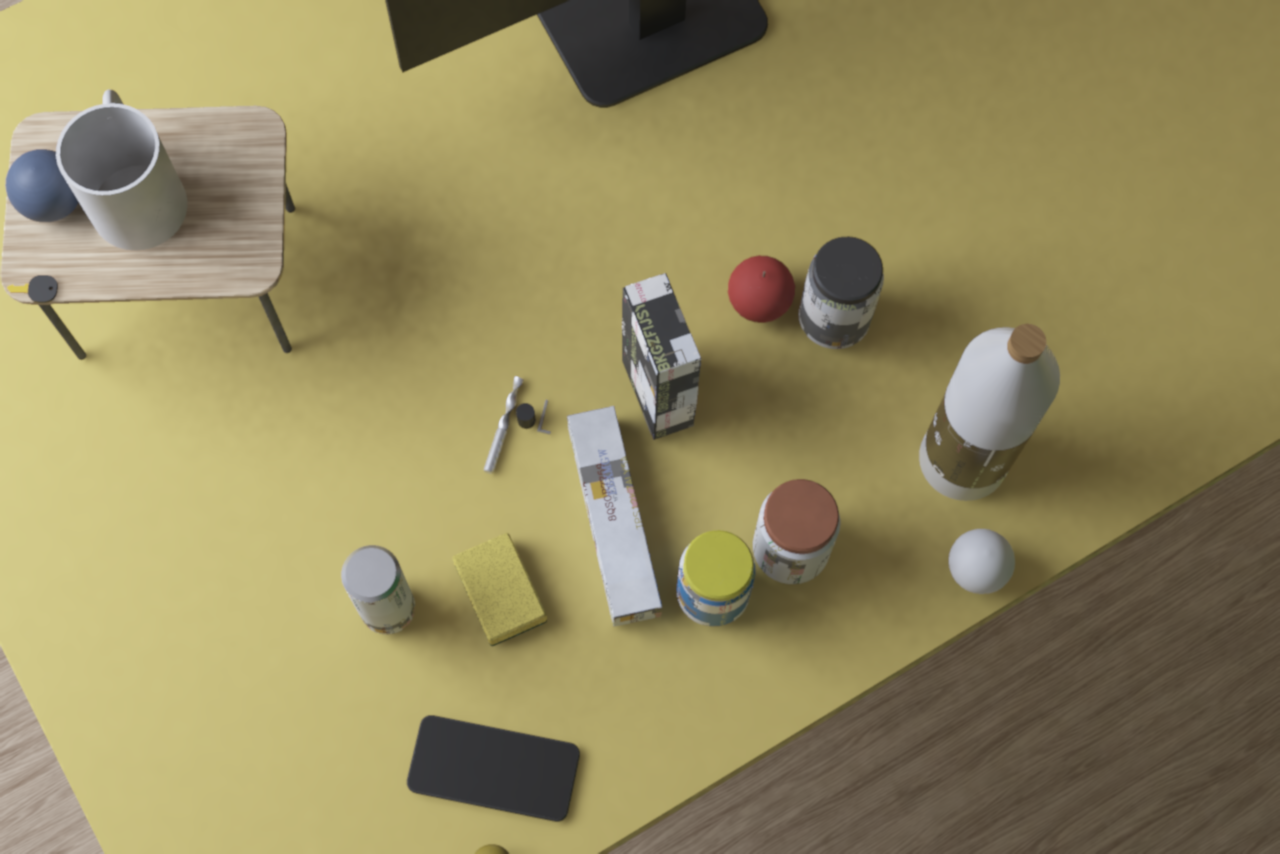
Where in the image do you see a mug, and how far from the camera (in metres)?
(115, 162), 1.726 metres

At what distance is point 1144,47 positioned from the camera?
2.01 m

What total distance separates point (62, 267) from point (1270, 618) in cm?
177.1

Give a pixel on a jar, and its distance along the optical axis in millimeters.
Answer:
[796, 531], 1705 millimeters

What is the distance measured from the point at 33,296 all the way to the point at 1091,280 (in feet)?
3.40

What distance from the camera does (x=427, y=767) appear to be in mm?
1737

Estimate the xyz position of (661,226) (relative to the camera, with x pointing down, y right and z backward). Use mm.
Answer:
(-207, 22, -1932)

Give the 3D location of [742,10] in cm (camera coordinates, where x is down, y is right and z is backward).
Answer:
(-44.7, 11.0, -200.7)

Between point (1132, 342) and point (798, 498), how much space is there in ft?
1.39

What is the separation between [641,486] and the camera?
183.9cm

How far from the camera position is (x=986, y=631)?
2.66m

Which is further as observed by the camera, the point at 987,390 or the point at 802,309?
the point at 802,309

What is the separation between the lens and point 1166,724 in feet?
8.59

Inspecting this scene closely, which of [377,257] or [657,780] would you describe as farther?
[377,257]

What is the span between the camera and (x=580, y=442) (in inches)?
71.36

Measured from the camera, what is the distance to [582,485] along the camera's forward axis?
181.4 cm

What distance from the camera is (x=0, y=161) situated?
1.95 m

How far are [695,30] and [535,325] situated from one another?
37.6 cm

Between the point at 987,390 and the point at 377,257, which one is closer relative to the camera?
the point at 987,390
